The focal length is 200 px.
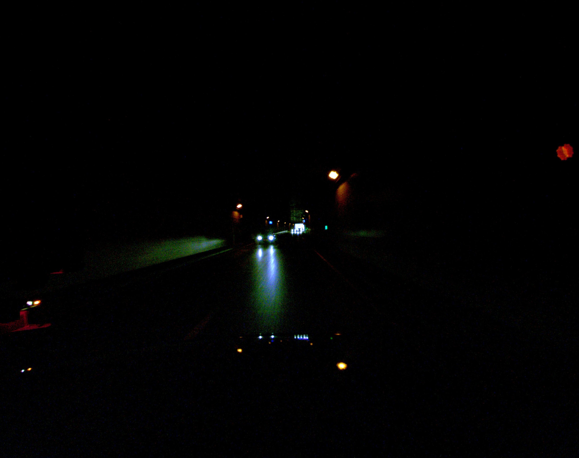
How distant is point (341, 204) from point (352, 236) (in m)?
2.37

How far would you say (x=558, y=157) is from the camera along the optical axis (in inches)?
79.0

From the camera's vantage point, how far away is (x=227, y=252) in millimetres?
15844

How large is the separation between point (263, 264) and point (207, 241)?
20.9 ft

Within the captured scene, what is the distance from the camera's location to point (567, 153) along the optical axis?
6.37 feet

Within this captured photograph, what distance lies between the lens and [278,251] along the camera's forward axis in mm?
15452

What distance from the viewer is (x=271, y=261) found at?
34.6ft

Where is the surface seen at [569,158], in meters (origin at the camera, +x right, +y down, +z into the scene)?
(2.62, -0.68, 1.91)

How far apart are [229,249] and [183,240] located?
17.5 ft

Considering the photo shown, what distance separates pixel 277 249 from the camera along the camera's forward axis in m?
17.1

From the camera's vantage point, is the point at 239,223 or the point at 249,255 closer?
the point at 249,255

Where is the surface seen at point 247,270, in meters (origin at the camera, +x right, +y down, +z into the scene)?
(-1.82, 1.64, 8.56)

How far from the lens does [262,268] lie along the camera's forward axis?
9.07 meters

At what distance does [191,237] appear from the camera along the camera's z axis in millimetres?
12297

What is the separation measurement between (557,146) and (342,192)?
28.0 feet

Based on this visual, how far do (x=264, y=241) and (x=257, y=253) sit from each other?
7.65 m

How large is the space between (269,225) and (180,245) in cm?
3750

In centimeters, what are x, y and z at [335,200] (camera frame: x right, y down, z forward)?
(271, -184, 1233)

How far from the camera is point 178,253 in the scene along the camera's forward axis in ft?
35.7
